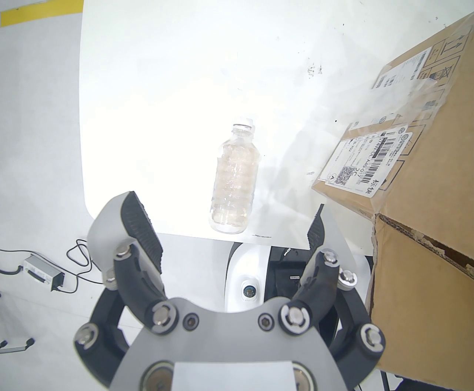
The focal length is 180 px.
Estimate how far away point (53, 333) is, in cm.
123.5
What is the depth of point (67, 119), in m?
0.92
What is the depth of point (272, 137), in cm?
30.4
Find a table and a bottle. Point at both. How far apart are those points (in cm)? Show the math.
Table: at (155, 74), depth ≈ 29.1 cm
Bottle: at (233, 178), depth ≈ 27.1 cm
Difference across the image ≈ 22.4 cm
Depth difference = 29.1 - 27.1 = 2.0 cm
Total distance = sqrt(difference across the image^2 + depth difference^2) = sqrt(22.4^2 + 2.0^2) = 22.5 cm
